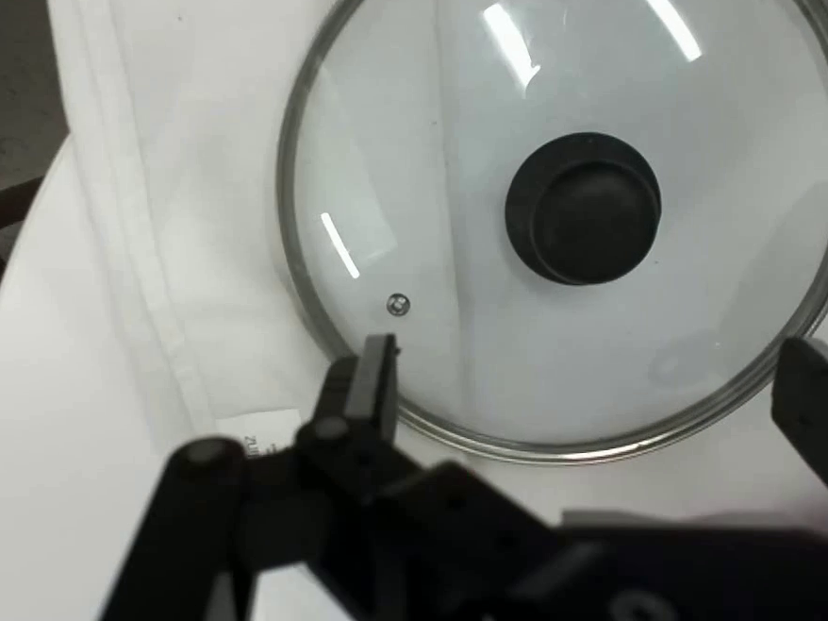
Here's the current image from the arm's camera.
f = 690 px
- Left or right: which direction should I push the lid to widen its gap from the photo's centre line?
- right
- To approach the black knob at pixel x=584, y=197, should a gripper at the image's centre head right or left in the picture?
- right
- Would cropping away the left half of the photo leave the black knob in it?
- yes
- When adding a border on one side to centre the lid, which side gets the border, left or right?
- right
